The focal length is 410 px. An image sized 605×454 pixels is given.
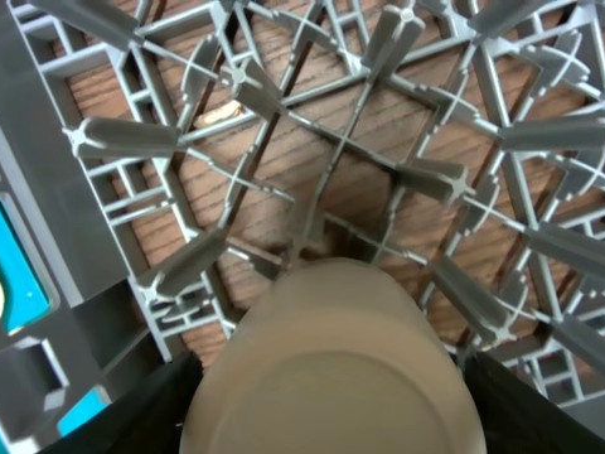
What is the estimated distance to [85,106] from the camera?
214 millimetres

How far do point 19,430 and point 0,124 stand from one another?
11.3 centimetres

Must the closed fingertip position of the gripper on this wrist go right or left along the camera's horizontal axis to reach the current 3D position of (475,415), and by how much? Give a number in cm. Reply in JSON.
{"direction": "right", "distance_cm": 2.5}

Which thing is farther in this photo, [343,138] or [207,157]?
[207,157]

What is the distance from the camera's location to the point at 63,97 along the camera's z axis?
0.208m

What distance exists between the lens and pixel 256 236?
0.221 metres

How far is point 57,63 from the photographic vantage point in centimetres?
19.7

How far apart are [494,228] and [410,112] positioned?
0.256 feet

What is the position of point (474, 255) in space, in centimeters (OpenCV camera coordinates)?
(9.5, 1.6, 21.9)

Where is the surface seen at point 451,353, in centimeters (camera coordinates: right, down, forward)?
(8.4, 7.1, 22.3)

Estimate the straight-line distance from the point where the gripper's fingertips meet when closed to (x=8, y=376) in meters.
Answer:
0.117

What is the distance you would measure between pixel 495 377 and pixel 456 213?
148mm

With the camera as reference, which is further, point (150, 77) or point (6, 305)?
point (6, 305)

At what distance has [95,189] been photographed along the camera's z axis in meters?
0.210

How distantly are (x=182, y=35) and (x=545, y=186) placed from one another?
199mm

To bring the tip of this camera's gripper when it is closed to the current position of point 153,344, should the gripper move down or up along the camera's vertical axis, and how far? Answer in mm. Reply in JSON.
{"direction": "down", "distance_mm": 28}

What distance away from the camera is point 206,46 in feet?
0.613

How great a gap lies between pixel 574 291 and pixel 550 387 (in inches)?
2.25

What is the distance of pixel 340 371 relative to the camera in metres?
0.069

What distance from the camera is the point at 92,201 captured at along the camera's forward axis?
207mm

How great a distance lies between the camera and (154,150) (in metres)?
0.176

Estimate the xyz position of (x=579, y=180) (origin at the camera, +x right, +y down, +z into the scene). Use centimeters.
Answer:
(13.1, -2.2, 18.3)

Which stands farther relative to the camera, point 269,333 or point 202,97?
point 202,97

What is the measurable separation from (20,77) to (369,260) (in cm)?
18.0

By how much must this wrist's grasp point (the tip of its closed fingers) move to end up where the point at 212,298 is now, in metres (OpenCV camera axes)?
(-0.053, 0.003, 0.123)

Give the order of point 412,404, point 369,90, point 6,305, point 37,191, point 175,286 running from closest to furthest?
point 412,404 < point 175,286 < point 37,191 < point 369,90 < point 6,305

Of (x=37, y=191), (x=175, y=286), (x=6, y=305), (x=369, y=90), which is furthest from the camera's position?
(x=6, y=305)
